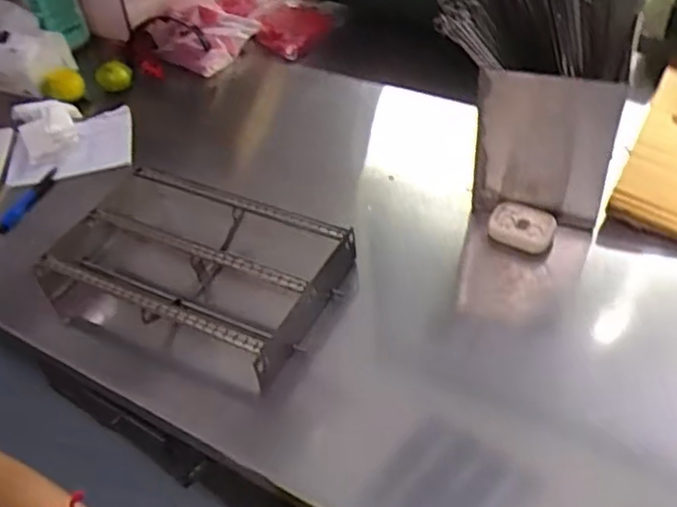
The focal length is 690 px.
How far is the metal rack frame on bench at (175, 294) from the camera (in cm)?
82.3
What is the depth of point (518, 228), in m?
0.80
